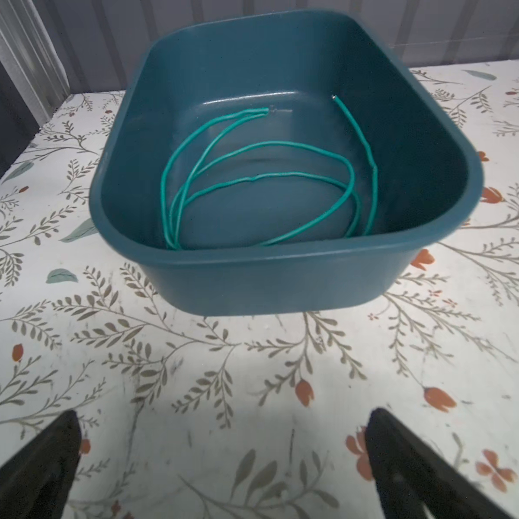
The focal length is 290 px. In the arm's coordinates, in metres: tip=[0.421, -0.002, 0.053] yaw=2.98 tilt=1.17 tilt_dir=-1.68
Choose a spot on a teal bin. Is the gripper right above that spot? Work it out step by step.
Teal bin: at (279, 257)
Going straight down, the gripper lands at: (232, 451)
Offset right in the picture ≈ 0.023 m
Offset up in the picture ≈ 0.043 m
Picture right, in the arm's axes = (cos(yaw), sin(yaw)) = (cos(2.98), sin(2.98)) = (-0.987, 0.161)
Picture up, in the arm's axes = (-sin(yaw), cos(yaw)) = (-0.161, -0.987)
Move = offset right × picture right + offset up × picture up = 0.023 × (-0.987, 0.161) + 0.043 × (-0.161, -0.987) = (-0.030, -0.039) m
New position = tip + move = (0.421, -0.002) + (-0.030, -0.039) = (0.391, -0.041) m
Distance to move = √((-0.030)² + (-0.039)²) = 0.049 m
Lined up (within 0.02 m)? 0.049 ≥ 0.02, so no
